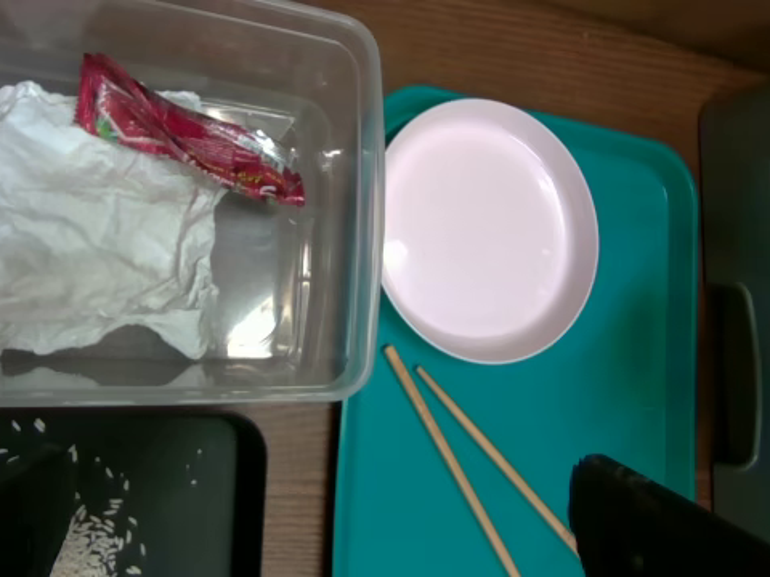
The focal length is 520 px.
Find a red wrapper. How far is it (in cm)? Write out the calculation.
Location: (124, 112)
Edge pixels: (80, 85), (304, 197)
Apparent size = sqrt((304 - 80)**2 + (197 - 85)**2) = 250 px
Real size ~ 13.2 cm
Distance = focal length * real size / apparent size = 520 * 13.2 / 250 = 27.5 cm
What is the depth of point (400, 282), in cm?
36.0
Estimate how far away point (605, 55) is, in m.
0.441
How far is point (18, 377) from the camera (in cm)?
26.7
